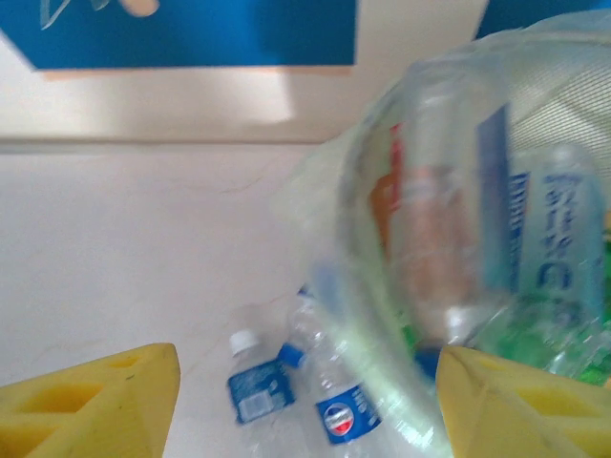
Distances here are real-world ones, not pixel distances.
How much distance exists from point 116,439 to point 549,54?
11.43 inches

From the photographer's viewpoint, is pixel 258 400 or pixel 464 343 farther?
pixel 258 400

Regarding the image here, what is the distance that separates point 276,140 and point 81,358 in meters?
0.39

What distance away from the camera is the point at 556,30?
22.5 centimetres

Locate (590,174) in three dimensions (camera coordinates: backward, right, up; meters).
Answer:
(-0.200, 0.155, 0.030)

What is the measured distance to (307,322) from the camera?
0.42 metres

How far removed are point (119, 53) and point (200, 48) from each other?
10.5 cm

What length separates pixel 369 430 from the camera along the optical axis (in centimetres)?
34.9

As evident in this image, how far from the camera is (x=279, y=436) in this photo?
40.0 centimetres

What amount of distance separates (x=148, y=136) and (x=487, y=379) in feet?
2.04

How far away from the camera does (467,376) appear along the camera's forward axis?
0.257 ft

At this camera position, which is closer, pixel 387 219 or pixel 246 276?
pixel 387 219

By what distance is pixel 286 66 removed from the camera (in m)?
0.45

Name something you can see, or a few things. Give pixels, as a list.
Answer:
- red-labelled bottle (430, 229)

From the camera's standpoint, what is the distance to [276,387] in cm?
36.9

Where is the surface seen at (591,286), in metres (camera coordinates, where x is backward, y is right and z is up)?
(-0.183, 0.142, -0.028)

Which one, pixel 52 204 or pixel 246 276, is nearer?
pixel 246 276

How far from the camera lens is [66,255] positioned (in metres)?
0.51
